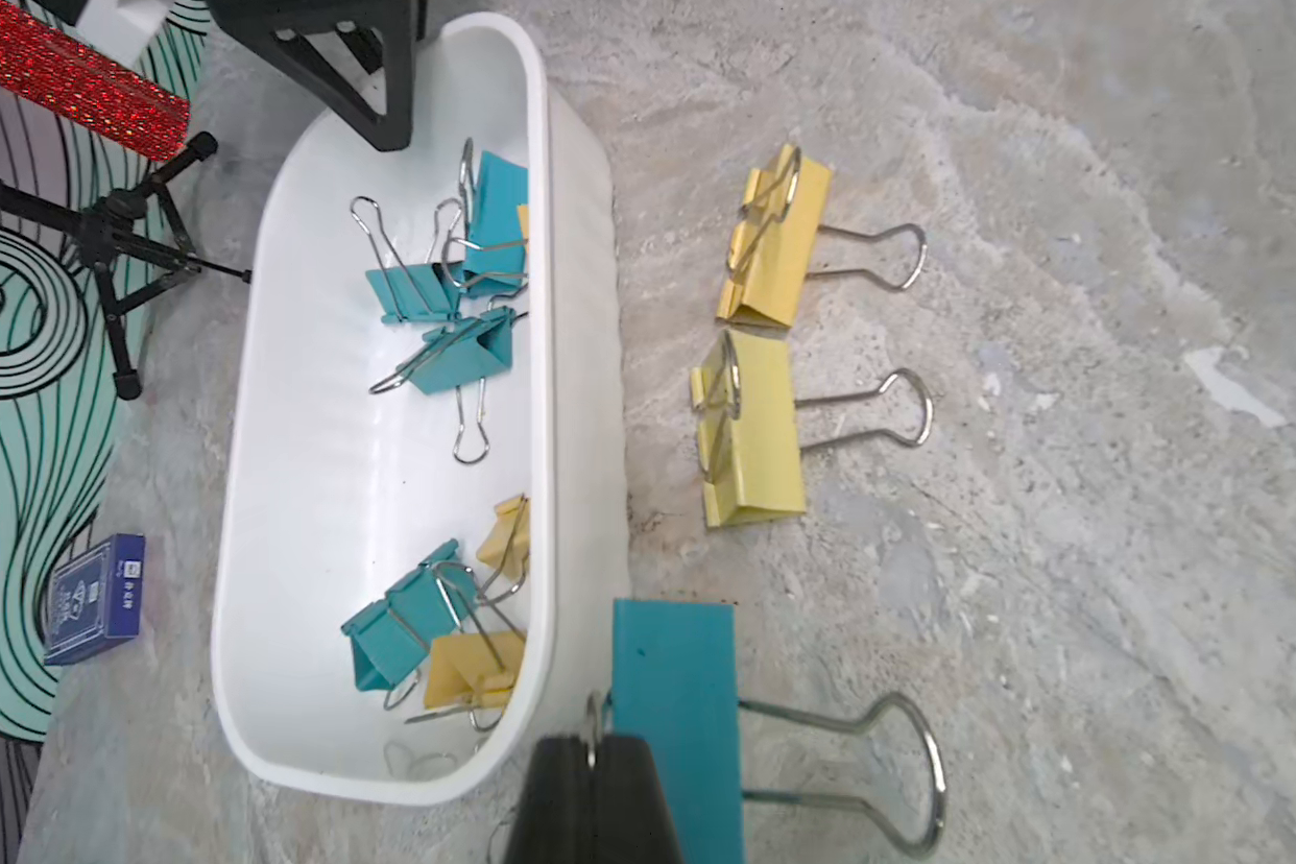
Out of the storage box located at (304, 429) and the teal clip located at (678, 754), closest to the camera is the teal clip.
In real life, the storage box located at (304, 429) is about 24.0 cm long.
From the teal clip located at (678, 754) to the storage box located at (304, 429) it is 23.8 cm.
